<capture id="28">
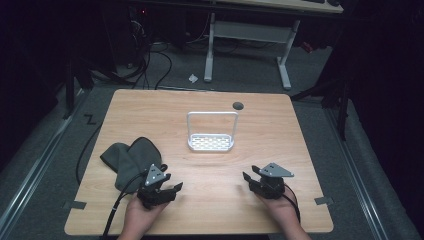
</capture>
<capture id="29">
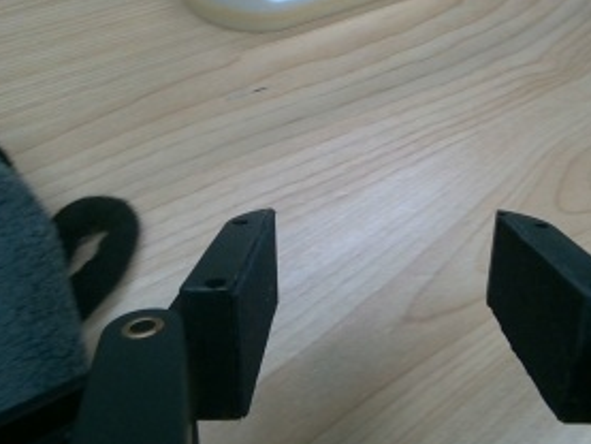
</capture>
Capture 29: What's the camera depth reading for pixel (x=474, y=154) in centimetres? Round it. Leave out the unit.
17
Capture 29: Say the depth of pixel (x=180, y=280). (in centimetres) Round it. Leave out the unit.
14
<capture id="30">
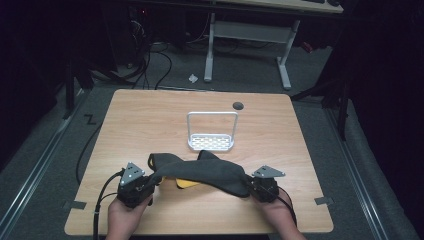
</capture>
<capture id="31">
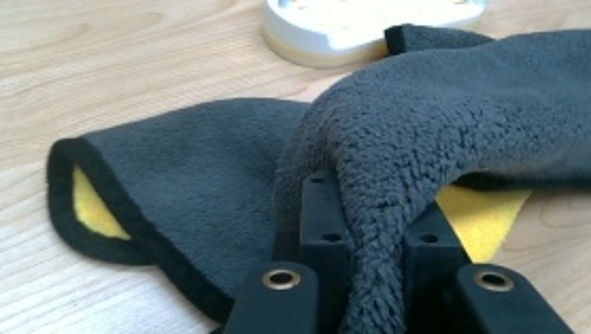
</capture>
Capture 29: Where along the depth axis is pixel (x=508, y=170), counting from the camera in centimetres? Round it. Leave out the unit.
17
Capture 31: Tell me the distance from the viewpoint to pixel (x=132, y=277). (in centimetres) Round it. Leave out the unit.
18
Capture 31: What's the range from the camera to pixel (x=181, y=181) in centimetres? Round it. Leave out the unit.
20
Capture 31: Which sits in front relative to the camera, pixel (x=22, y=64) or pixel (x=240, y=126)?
pixel (x=240, y=126)
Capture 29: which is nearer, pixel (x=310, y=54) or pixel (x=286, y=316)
pixel (x=286, y=316)
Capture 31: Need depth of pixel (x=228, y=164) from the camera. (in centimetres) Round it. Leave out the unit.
20
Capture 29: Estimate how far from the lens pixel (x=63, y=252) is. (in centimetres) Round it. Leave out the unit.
14
